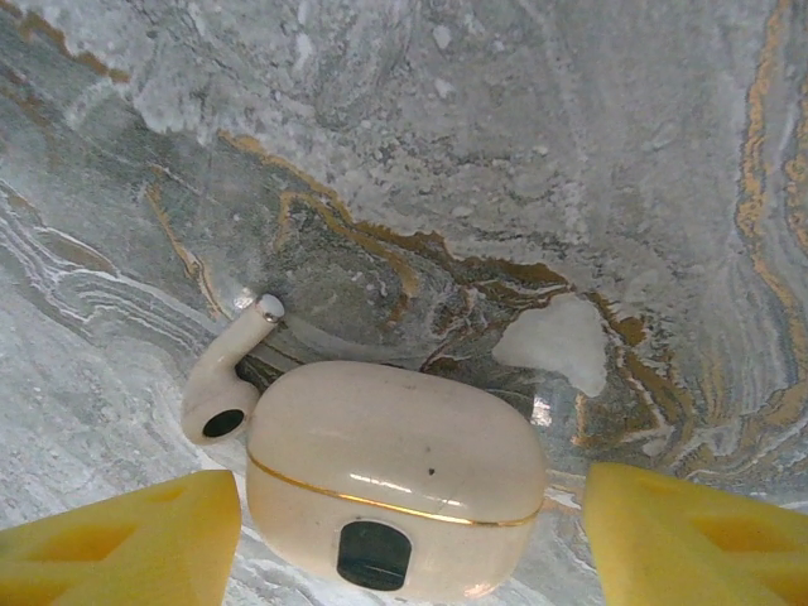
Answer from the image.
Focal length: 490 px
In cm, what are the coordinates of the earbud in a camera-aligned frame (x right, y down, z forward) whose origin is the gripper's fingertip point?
(-3.4, -1.8, -0.5)
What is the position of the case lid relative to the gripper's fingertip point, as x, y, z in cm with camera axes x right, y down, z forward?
(0.0, -1.4, -1.7)
